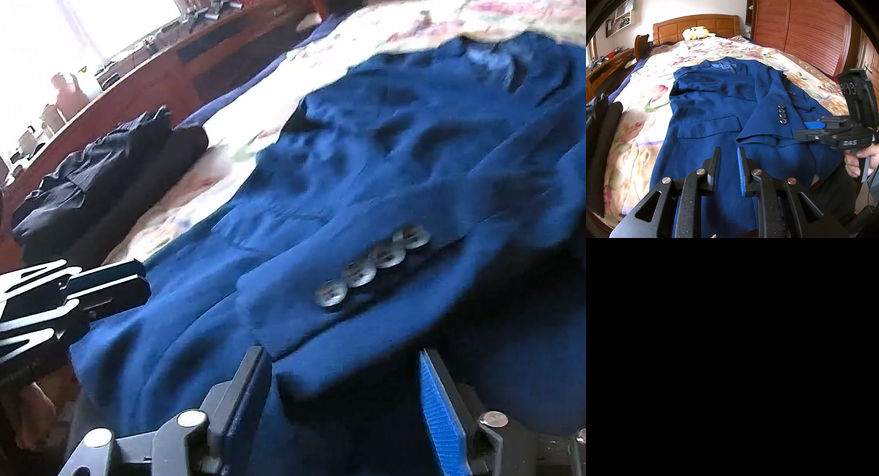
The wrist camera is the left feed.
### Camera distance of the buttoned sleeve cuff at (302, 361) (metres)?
0.117

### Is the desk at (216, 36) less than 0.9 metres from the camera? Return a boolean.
false

